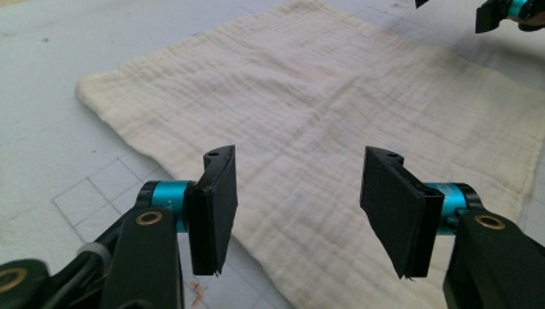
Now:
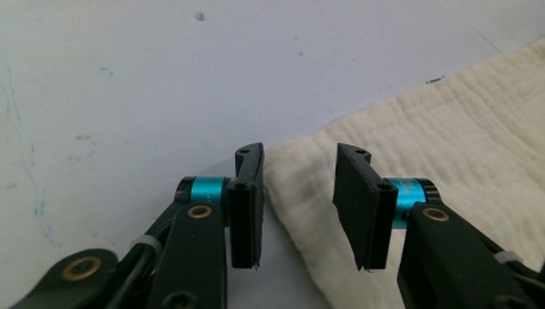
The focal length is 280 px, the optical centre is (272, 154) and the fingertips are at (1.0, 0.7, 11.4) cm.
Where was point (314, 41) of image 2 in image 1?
[122, 35]
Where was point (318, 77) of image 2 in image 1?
[122, 51]
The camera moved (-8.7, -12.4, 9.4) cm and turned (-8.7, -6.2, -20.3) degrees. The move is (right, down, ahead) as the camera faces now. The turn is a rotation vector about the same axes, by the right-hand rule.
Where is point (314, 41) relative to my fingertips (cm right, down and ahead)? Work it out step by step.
In image 1: (122, 35)
Lens distortion: small
Without the rotation = (122, 35) rotated by (8.7, 6.2, 20.3) degrees = (206, -55)
Parallax in x = 206 - 314 = -108 px
Pixels from centre = 206 - 272 = -66 px
Depth = (focal length * move right - pixels from centre * move ahead) / parallax = (280 * (-8.7) - (-66) * 9.4) / (-108) = (-2436 - (-620.4)) / (-108) = -1815.6 / (-108) = 16.8 cm
Right of the camera = (x - centre x) * depth / focal length = (314 - 272) * 16.8 / 280 = 2.5 cm
Down from the camera = (y - centre y) * depth / focal length = (41 - 154) * 16.8 / 280 = -6.8 cm
Offset = (right, down, depth) - fingertips = (2.5, -6.8, 16.8) - (1.0, 0.7, 11.4) = (1.5, -7.5, 5.4) cm
Would closing now pinch that exact spot? no
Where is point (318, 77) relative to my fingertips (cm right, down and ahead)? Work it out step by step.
In image 1: (122, 51)
Lens distortion: small
Without the rotation = (122, 51) rotated by (8.7, 6.2, 20.3) degrees = (201, -37)
Parallax in x = 201 - 318 = -117 px
Pixels from centre = 201 - 272 = -71 px
Depth = (focal length * move right - pixels from centre * move ahead) / parallax = (280 * (-8.7) - (-71) * 9.4) / (-117) = (-2436 - (-667.4)) / (-117) = -1768.6 / (-117) = 15.1 cm
Right of the camera = (x - centre x) * depth / focal length = (318 - 272) * 15.1 / 280 = 2.5 cm
Down from the camera = (y - centre y) * depth / focal length = (77 - 154) * 15.1 / 280 = -4.2 cm
Offset = (right, down, depth) - fingertips = (2.5, -4.2, 15.1) - (1.0, 0.7, 11.4) = (1.5, -4.9, 3.7) cm
Would closing now pinch that exact spot? no
